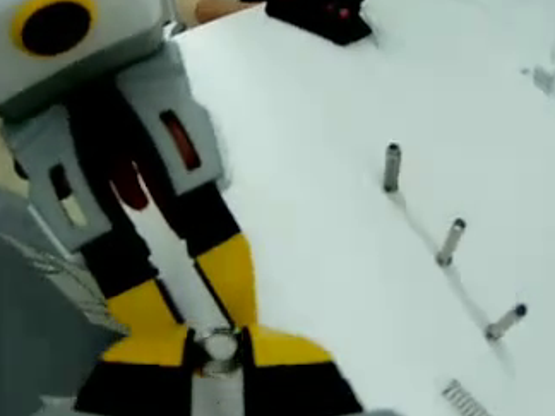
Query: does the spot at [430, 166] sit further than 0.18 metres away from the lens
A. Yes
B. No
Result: A
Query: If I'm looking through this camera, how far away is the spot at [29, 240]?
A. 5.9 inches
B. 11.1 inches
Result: B
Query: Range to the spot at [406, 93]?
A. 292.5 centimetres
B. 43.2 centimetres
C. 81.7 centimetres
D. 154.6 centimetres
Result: B
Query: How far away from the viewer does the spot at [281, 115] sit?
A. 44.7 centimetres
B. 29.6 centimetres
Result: A
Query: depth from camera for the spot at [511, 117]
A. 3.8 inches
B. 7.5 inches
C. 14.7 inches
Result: C
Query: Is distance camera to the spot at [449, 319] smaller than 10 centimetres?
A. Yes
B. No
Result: B
